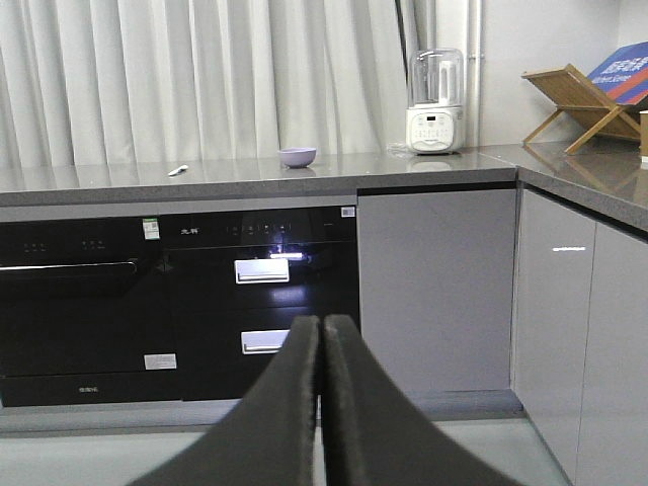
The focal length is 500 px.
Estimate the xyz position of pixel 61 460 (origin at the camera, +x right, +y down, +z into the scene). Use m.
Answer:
(-0.812, 0.730, 1.570)

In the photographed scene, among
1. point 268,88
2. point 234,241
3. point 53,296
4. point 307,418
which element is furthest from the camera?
point 268,88

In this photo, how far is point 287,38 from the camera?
187.8cm

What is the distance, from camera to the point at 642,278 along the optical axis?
2.921 feet

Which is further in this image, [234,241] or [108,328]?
[108,328]

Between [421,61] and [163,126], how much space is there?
107.3cm

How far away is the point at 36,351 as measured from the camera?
1.610 m

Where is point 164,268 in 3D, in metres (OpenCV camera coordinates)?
(-0.462, 0.125, 1.471)

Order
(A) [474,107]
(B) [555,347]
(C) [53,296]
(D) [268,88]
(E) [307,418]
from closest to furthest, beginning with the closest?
1. (E) [307,418]
2. (B) [555,347]
3. (C) [53,296]
4. (A) [474,107]
5. (D) [268,88]

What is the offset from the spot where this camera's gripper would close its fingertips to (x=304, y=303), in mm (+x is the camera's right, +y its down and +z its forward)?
(-54, 200, 1374)

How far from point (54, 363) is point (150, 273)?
0.491m

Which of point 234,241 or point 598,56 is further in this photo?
point 598,56

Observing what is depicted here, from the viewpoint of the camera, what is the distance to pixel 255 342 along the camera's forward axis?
153.0 centimetres

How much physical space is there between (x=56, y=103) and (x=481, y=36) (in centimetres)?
173.1

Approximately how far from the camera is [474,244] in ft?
4.686

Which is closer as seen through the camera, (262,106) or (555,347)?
(555,347)

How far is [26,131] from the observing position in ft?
6.945

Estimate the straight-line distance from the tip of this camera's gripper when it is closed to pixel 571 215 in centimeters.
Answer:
118.5

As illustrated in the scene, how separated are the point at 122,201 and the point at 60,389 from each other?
68.2 cm

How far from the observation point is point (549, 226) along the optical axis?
1279 mm

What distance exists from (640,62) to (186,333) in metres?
1.735

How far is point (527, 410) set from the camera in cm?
149.8

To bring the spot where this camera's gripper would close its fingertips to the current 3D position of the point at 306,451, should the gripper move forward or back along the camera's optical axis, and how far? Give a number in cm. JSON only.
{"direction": "back", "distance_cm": 5.4}

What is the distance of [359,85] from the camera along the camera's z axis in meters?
1.891

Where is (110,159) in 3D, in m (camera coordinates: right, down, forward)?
(-0.880, -0.280, 2.099)

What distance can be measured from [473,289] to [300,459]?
1.481 meters

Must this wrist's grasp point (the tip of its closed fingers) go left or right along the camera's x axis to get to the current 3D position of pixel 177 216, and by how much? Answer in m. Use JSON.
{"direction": "left", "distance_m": 0.413}
